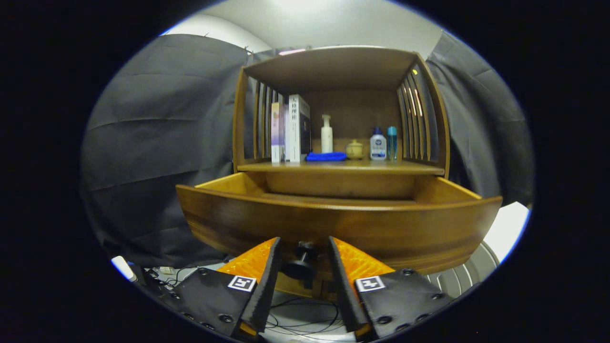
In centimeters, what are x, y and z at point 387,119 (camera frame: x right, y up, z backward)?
(33.5, 28.6, -56.9)

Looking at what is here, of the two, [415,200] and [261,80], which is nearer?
[415,200]

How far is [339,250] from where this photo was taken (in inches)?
4.47

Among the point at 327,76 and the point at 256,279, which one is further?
the point at 327,76

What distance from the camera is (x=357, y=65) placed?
362 mm

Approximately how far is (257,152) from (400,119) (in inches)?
23.67

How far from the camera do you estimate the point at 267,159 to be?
1.843ft

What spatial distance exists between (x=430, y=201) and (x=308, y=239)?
319 mm

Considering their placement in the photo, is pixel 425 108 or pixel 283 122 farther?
pixel 283 122

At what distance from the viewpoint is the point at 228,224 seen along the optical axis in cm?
19.5

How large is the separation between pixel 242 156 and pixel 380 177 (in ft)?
1.34

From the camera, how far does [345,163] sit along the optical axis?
435 mm

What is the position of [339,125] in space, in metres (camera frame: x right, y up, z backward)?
(0.133, 0.264, -0.639)

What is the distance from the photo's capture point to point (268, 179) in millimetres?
512

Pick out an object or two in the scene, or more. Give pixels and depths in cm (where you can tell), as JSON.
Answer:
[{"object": "blue cloth", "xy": [326, 156], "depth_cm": 52.2}, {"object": "dark knob", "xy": [302, 259]}, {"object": "wooden cabinet", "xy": [340, 119], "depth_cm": 63.3}]

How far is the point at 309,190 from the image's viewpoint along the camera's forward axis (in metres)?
0.48

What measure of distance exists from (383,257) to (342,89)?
72.8 cm

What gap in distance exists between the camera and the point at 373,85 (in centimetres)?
50.7
